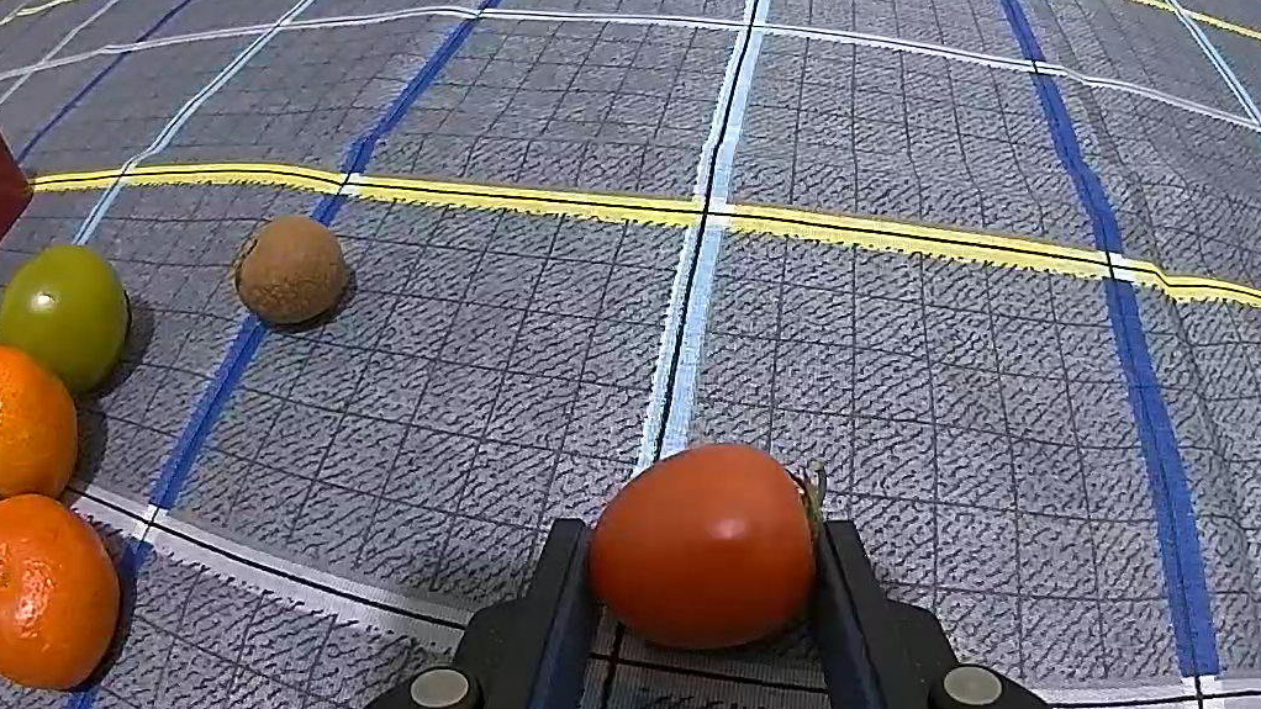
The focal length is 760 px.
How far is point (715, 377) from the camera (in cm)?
15.5
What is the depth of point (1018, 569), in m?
0.13
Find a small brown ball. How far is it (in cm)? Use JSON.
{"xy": [289, 273], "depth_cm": 15.0}
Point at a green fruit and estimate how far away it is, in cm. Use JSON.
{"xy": [63, 311], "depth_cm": 13.1}
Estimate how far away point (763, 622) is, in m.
0.10
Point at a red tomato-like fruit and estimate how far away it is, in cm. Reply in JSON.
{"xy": [701, 550], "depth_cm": 10.1}
